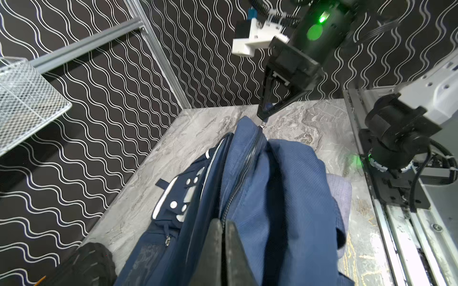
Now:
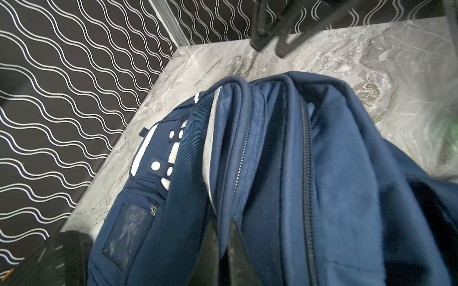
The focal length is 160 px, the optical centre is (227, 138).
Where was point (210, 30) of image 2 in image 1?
[207, 99]
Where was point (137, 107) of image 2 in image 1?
[148, 152]
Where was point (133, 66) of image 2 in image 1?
[150, 122]
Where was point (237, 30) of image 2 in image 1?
[226, 100]
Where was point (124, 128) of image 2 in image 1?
[136, 168]
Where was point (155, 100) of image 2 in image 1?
[165, 146]
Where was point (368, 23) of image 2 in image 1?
[307, 100]
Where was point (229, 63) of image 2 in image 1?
[221, 121]
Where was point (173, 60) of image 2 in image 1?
[179, 118]
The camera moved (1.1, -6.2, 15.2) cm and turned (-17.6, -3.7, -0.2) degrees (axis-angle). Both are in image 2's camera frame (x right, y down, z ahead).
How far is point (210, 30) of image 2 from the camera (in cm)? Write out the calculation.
In image 1: (207, 99)
Lens distortion: small, but non-square pixels can throw off triangulation
Depth by eye ~ 58.1 cm
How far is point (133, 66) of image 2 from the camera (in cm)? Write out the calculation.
In image 1: (150, 122)
Lens distortion: small, but non-square pixels can throw off triangulation
Depth by eye ~ 51.1 cm
